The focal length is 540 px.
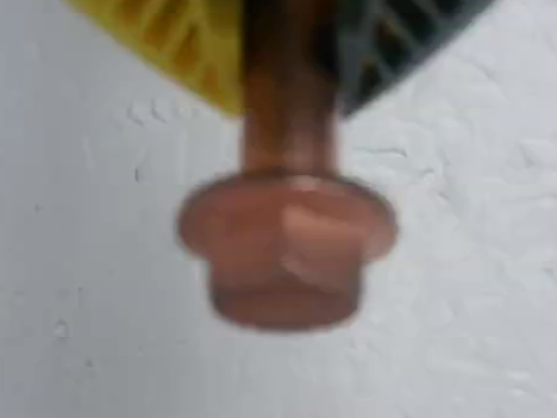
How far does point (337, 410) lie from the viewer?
24.1 centimetres

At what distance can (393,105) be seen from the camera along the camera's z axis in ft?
0.902

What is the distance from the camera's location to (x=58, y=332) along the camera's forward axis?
262mm

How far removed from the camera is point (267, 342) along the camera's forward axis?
0.824ft

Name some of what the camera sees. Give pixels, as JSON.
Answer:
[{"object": "bolt", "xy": [285, 235]}]

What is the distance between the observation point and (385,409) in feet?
0.786

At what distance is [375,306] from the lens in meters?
0.251

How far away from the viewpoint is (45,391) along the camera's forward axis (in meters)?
0.256
